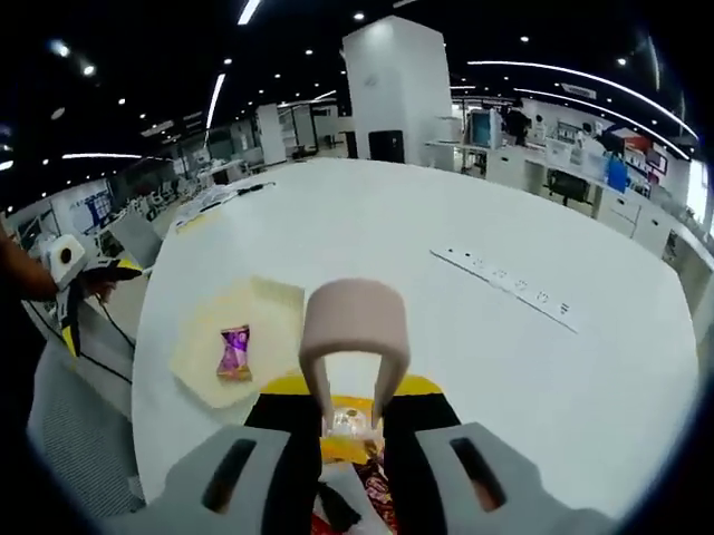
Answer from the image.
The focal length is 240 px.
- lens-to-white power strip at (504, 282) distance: 32 cm
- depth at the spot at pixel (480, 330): 26 cm
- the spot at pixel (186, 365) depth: 24 cm
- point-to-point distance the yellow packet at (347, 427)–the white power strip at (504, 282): 31 cm
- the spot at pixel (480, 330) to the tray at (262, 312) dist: 30 cm
